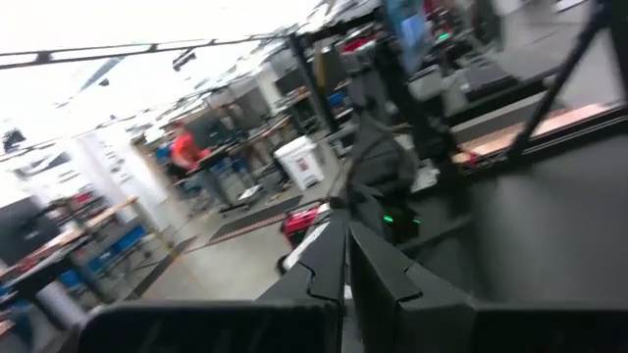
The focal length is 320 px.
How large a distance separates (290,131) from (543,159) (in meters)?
4.838

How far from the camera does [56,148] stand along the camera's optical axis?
14.307ft

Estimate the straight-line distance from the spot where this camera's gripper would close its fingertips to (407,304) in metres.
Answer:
0.054

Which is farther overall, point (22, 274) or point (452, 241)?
point (22, 274)

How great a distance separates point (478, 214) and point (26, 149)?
5378 mm

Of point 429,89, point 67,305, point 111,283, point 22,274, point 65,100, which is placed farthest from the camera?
point 65,100

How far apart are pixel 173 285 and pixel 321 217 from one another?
3164 mm

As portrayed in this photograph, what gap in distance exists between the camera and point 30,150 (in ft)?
13.523

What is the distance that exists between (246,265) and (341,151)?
2101 millimetres

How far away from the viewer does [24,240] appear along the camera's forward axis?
2483mm

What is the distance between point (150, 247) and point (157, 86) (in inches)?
103.31

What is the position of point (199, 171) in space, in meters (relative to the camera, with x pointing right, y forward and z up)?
(-1.636, 4.430, 0.117)

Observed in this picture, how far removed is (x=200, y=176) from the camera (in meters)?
4.650

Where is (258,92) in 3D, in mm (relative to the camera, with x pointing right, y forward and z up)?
(-996, 5432, 1487)

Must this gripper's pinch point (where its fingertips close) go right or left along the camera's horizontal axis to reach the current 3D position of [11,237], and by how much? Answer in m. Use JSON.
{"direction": "left", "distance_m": 2.342}

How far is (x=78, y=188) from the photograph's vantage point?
446.6 cm

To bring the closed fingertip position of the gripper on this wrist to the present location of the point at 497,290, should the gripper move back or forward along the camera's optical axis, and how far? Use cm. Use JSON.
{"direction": "forward", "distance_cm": 32.0}

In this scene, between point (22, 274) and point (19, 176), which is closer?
point (22, 274)

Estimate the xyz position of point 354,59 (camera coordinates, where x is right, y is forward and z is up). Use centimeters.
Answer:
(5.6, 46.4, 17.6)

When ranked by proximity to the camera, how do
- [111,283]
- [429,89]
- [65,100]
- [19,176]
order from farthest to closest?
[65,100]
[19,176]
[111,283]
[429,89]

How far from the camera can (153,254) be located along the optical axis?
4553 millimetres

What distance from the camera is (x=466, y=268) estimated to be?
1.615 feet

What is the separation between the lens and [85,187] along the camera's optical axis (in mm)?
4542

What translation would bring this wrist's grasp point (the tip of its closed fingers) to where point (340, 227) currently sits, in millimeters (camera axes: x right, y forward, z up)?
(-3, -9, 4)

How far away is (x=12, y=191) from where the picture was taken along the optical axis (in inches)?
153.72

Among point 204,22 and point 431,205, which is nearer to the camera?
point 431,205

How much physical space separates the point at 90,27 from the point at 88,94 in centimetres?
151.0
